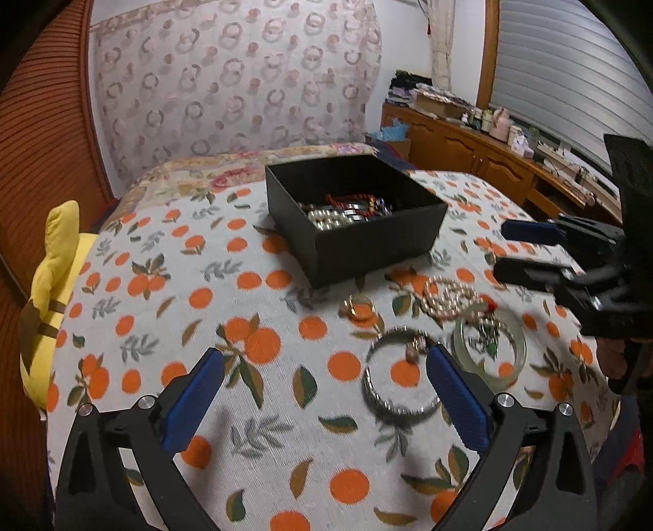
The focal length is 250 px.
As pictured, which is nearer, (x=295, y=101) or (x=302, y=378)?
(x=302, y=378)

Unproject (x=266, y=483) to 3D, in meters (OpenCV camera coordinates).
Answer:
(-0.032, 0.109, 0.097)

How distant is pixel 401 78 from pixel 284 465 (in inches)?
95.68

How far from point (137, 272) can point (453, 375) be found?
0.263 metres

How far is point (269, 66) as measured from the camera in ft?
4.455

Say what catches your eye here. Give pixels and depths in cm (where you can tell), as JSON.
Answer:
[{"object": "yellow plush toy", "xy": [53, 294]}, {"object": "silver bangle", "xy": [402, 376]}, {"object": "gold ring", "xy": [359, 309]}, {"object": "pale jade bangle", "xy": [490, 351]}, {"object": "pearl bracelet", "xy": [445, 298]}, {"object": "black open box", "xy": [367, 249], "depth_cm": 18.6}]

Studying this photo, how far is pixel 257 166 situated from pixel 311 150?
34.3cm

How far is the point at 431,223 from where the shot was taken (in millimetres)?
200

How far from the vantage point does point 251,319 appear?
172 mm

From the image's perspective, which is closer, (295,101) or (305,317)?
(305,317)

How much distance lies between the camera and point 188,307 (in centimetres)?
17.4

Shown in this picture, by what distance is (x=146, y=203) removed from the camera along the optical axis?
2.493ft

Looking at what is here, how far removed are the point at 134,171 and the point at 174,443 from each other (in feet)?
7.412

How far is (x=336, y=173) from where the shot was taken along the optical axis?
10.41 inches

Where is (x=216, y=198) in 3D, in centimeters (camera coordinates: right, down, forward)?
(-14.2, -10.3, 29.2)

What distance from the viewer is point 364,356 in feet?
0.517

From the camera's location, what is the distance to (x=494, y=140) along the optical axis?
1172 mm

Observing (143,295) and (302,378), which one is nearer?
(302,378)
